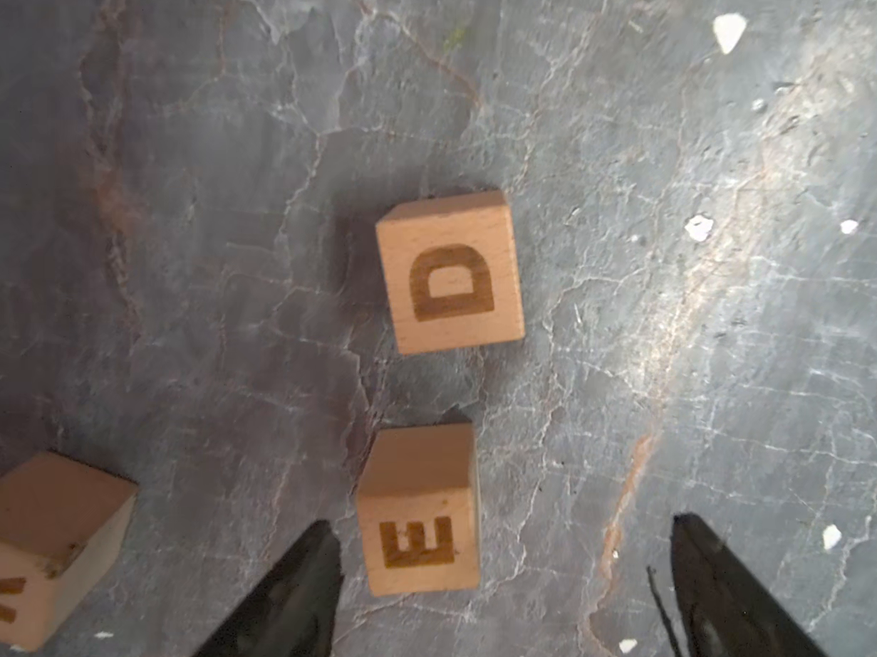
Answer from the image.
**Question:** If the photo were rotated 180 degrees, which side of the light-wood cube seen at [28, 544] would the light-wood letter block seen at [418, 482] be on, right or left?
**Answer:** left

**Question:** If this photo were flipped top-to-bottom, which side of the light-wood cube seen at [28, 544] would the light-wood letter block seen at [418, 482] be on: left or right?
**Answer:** right

